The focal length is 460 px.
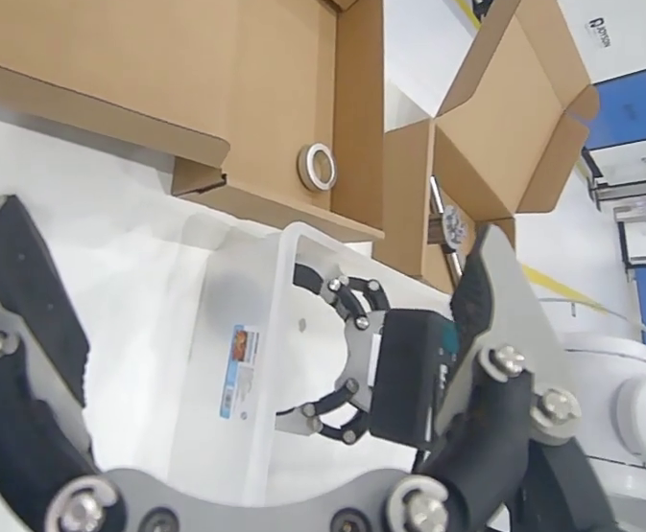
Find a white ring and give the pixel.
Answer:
(319,165)

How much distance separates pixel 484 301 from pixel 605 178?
18.375 ft

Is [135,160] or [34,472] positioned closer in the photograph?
[34,472]

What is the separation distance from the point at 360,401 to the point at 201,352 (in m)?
0.120

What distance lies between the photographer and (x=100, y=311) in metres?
0.298

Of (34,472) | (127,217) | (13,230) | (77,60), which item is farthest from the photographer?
(127,217)

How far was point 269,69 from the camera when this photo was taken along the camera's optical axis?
0.446 meters

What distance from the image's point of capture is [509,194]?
0.761 meters

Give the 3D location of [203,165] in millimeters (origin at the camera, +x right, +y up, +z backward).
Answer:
(-83, 71, -314)

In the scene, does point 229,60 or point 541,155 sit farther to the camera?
point 541,155

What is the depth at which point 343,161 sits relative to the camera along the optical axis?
1.659ft

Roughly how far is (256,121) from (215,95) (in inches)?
5.06

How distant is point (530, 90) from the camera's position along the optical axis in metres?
0.702

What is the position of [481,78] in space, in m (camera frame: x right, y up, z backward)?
(0.187, 0.223, -0.550)

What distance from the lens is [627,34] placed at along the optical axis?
3.197m

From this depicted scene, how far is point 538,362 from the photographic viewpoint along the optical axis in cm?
9.6

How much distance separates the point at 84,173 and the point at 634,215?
5.911 m

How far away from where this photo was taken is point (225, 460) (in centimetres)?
29.4
